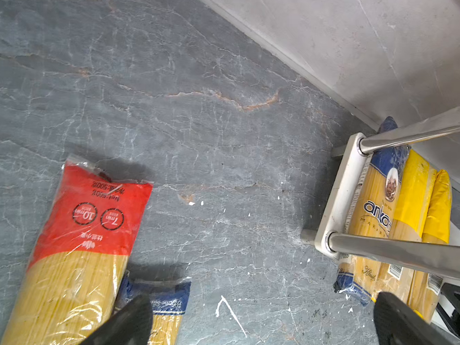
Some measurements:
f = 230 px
how far do I still have to push forward to be even with the red pasta bag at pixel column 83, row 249
Answer in centimetres. Digits only.

11.3

Left of the end effector or right of it, where's the red pasta bag?

left

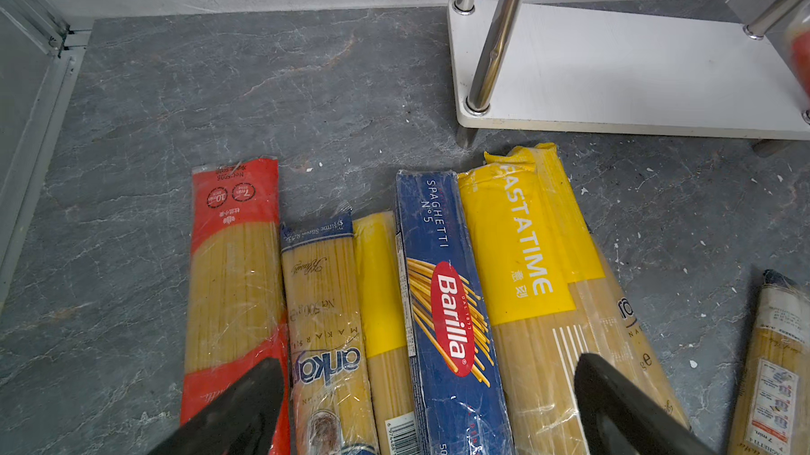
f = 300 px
how far do I still have to push forward to be even with the Barilla box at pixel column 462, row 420
Answer in centimetres. Digits only.

6.6

Left of the end effector or right of it, where's the Barilla box?

right

